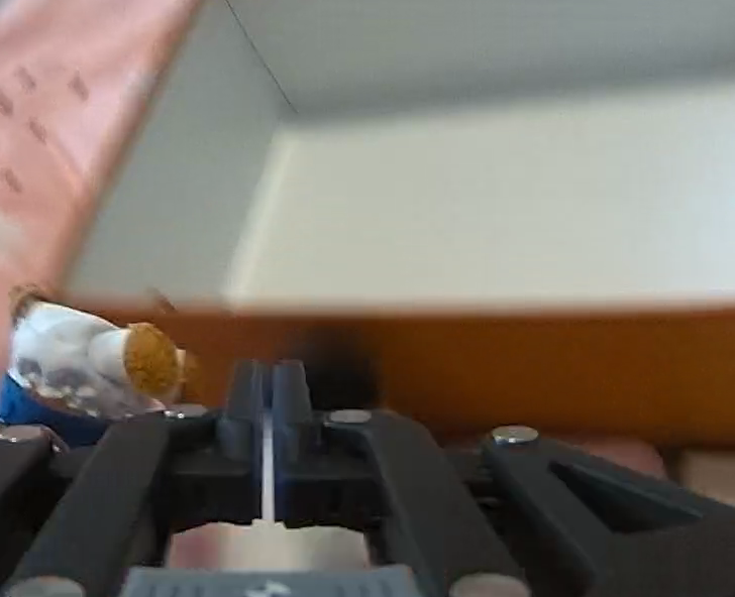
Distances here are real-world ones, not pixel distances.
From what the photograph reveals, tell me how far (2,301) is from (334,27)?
245 millimetres

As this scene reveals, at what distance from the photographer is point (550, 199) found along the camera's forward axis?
368 mm

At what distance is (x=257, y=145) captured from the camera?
17.01 inches

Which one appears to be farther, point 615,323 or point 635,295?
point 635,295

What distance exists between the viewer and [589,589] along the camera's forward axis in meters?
0.06

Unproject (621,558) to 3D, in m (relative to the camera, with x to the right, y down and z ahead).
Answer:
(0.025, 0.026, 0.068)

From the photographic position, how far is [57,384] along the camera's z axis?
0.647 ft

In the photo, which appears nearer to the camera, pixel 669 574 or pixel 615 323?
pixel 669 574

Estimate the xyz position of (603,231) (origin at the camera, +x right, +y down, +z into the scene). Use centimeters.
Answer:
(11.3, -2.9, 34.8)

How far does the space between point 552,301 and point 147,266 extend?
7.31 inches

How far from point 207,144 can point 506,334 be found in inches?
8.76

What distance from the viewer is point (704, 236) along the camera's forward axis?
1.063ft

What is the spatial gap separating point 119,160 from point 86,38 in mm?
314

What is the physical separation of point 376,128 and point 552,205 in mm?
125

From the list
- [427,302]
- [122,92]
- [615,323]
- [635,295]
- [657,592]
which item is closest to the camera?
[657,592]

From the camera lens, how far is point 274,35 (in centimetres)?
41.4

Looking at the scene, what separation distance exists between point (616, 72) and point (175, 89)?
0.24 metres

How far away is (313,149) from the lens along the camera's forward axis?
0.45 meters

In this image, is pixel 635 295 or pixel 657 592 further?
pixel 635 295

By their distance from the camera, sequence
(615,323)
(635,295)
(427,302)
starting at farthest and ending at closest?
1. (427,302)
2. (635,295)
3. (615,323)

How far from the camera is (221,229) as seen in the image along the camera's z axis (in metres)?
0.40

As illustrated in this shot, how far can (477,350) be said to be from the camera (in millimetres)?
234

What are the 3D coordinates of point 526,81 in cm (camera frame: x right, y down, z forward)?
(9.3, -12.1, 41.3)
